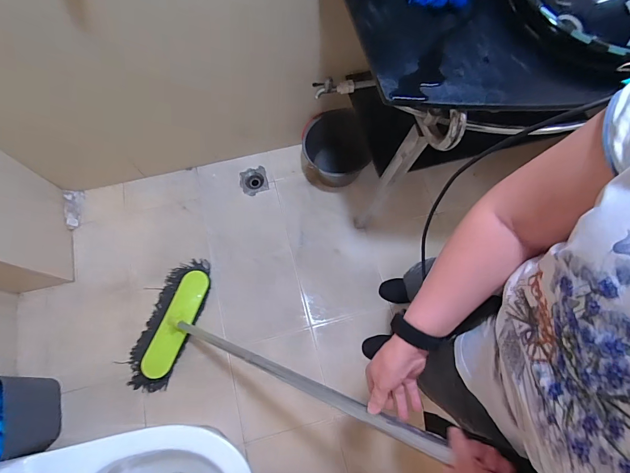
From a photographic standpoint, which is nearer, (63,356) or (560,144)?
(560,144)

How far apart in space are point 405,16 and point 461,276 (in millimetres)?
538

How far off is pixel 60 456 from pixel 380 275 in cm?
102.4

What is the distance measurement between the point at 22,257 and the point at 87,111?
0.56 m

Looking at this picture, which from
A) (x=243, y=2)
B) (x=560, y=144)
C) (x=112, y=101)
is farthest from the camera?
(x=112, y=101)

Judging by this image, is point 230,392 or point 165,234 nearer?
point 230,392

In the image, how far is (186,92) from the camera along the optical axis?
1.13 m

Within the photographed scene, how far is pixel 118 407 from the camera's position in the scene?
113.9cm

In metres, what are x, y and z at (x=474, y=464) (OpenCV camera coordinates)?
(0.180, 0.256, 0.380)

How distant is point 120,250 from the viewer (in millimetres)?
1282

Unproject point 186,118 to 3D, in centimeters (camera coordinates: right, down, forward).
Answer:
(-45.3, -41.6, 119.3)

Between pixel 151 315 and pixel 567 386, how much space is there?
1271 mm

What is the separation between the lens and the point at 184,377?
45.41 inches

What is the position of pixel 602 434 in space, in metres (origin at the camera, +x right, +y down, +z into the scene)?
(0.166, 0.114, 0.194)

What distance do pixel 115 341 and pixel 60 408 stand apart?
10.05 inches

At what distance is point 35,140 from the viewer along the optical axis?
3.522 ft

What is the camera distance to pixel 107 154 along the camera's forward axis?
121.6 centimetres

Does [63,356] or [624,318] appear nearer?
[624,318]

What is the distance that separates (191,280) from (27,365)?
0.60 meters

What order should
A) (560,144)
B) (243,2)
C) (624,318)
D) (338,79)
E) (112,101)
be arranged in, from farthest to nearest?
(338,79)
(112,101)
(243,2)
(560,144)
(624,318)

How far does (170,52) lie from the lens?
1020mm

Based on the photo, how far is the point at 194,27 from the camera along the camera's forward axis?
0.97 m

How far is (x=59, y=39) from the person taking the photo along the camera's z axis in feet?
2.92
